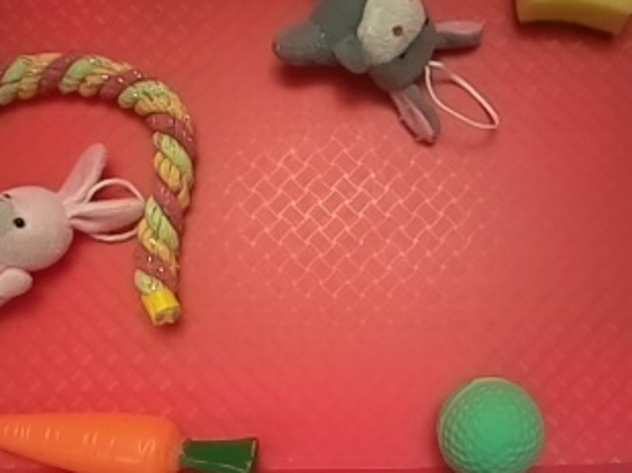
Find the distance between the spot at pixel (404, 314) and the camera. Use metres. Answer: 0.293 metres
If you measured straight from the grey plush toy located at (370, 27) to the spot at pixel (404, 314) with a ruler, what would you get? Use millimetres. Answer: 122 millimetres
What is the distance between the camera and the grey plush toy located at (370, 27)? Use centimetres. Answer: 29.0 centimetres
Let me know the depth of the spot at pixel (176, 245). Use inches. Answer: 11.5 inches
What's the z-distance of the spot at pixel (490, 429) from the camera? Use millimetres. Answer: 262 millimetres
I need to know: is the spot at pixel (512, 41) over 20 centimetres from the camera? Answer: yes
